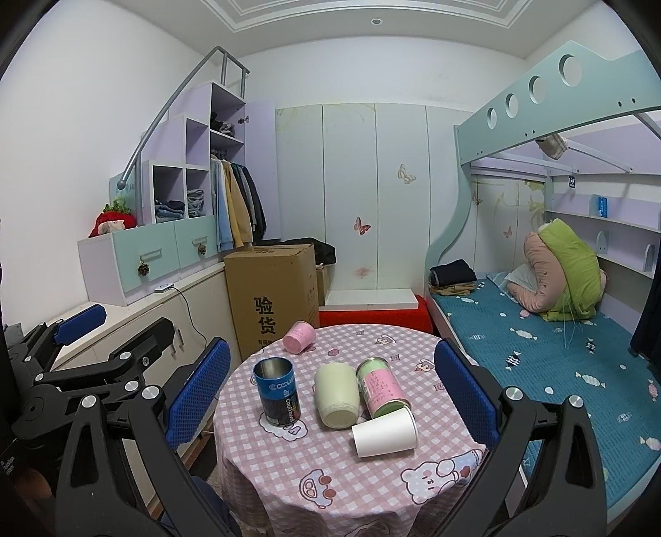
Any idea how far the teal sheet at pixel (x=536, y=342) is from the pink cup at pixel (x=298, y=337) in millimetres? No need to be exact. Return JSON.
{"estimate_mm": 1144}

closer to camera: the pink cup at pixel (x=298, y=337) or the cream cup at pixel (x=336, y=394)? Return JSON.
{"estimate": "cream cup"}

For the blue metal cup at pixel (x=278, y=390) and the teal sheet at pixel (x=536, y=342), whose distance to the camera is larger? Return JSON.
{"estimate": "teal sheet"}

